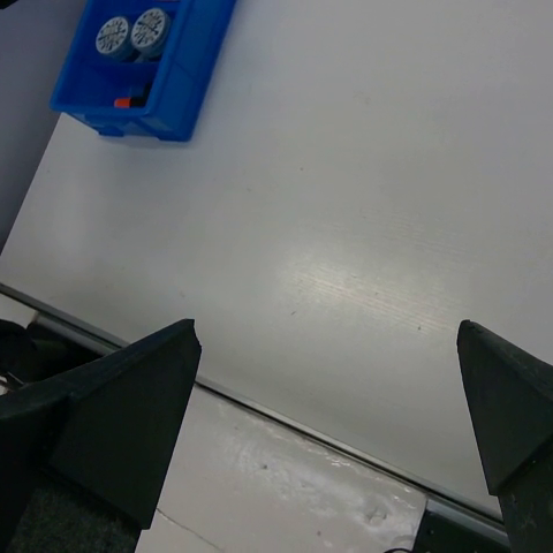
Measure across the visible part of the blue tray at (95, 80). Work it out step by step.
Real span ≈ 20.9 cm
Edges: (75, 37), (209, 81)
Span in the image = √((209 - 75)² + (81 - 37)²) = 141 px
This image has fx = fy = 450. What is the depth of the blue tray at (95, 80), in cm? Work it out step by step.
Depth = focal length · real span / span in the image = 450 · 20.9 / 141 = 66.7 cm
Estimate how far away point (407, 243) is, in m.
0.489
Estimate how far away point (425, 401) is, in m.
0.446
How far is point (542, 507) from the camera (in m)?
0.086
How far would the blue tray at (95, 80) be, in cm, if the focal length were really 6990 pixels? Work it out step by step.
Depth = focal length · real span / span in the image = 6990 · 20.9 / 141 = 1036.1 cm
